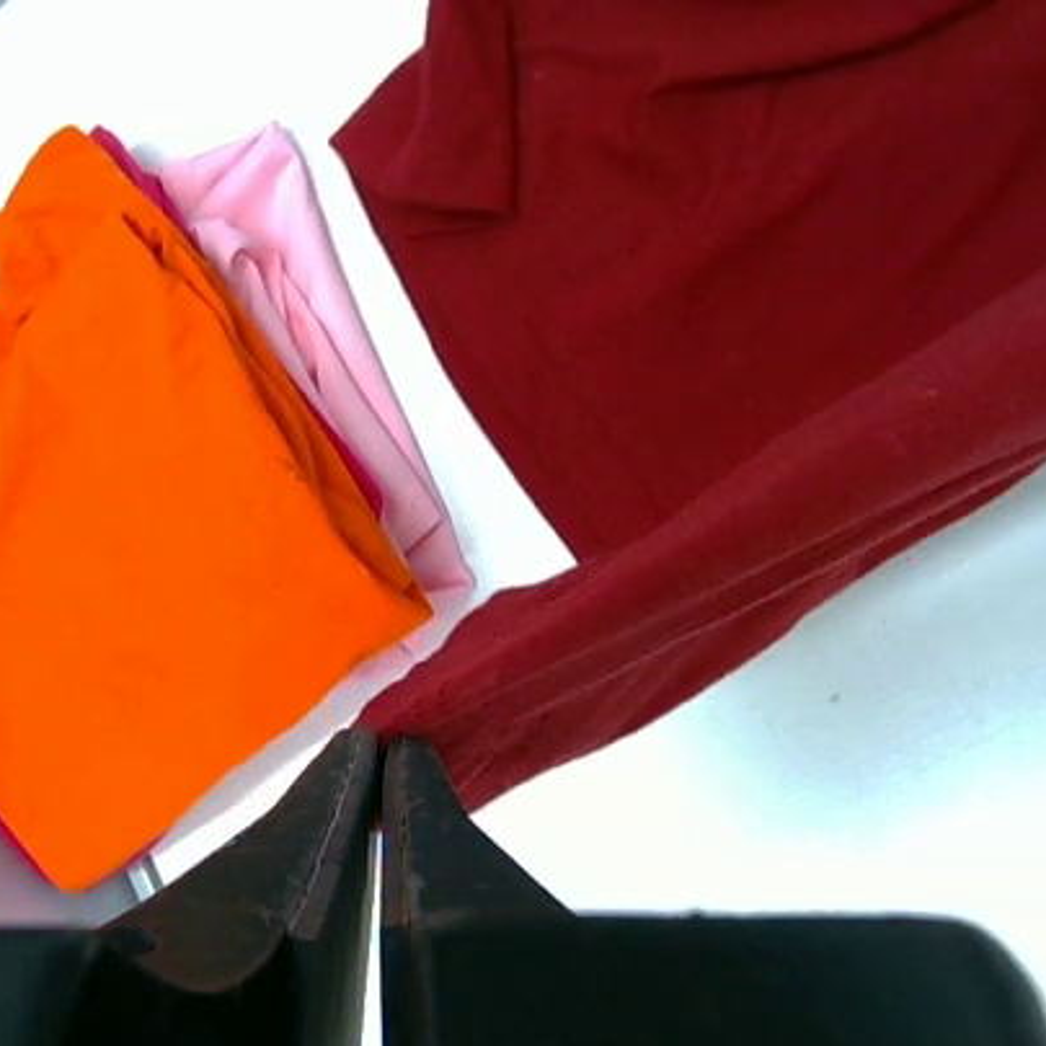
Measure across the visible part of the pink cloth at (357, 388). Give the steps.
Actual size: about 20.4 cm
Edge pixels: (219, 148), (471, 587)
Size in the image = sqrt((471 - 219)^2 + (587 - 148)^2) = 506 px
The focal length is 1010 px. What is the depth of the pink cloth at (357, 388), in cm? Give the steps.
Distance from the camera = focal length * actual size / size in the image = 1010 * 20.4 / 506 = 40.7 cm
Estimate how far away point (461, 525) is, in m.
0.394
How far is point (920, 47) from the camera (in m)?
0.313
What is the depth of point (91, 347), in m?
0.363
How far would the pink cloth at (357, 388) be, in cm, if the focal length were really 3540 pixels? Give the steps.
Distance from the camera = focal length * actual size / size in the image = 3540 * 20.4 / 506 = 142.7 cm
